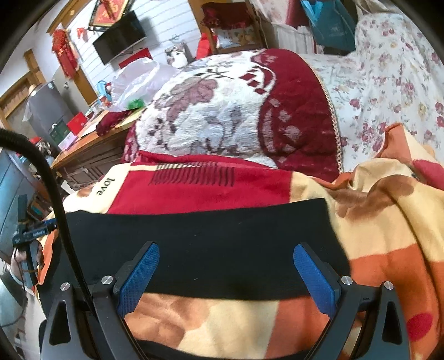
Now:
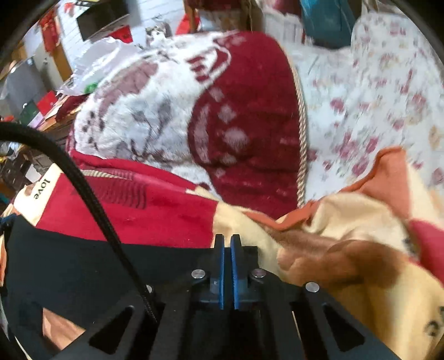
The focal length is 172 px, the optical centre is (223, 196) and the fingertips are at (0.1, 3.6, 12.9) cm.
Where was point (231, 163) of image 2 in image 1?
[291, 151]
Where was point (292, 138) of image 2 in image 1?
[330, 130]
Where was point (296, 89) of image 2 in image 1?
[326, 96]
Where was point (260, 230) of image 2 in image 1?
[322, 189]
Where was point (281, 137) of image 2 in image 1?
[322, 130]
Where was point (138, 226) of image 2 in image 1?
[230, 197]
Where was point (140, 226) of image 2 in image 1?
[232, 197]
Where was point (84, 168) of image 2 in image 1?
[159, 164]
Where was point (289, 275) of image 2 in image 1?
[346, 220]
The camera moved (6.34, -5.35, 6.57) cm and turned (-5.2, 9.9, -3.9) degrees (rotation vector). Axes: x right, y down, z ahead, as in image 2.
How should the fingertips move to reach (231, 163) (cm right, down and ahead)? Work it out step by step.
Same point in image 1: (291, 151)
Lens distortion: too large to triangulate
Depth by eye ≈ 21.0 cm
Right of the camera = (x - centre x) · depth / focal length = (231 - 223) · 21.0 / 172 = 1.0 cm
Down from the camera = (y - centre y) · depth / focal length = (163 - 196) · 21.0 / 172 = -4.0 cm
Offset = (right, down, depth) - fingertips = (1.0, -4.0, 21.0) - (0.1, 3.6, 12.9) = (0.9, -7.6, 8.1) cm
Would the fingertips close on that exact spot? no
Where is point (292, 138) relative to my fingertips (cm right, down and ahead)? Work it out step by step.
Same point in image 1: (330, 130)
Lens distortion: too large to triangulate
Depth by eye ≈ 18.5 cm
Right of the camera ≈ 8.3 cm
Down from the camera ≈ -7.0 cm
Offset = (right, down, depth) - fingertips = (8.3, -7.0, 18.5) - (0.1, 3.6, 12.9) = (8.2, -10.6, 5.6) cm
Would the fingertips close on that exact spot? no
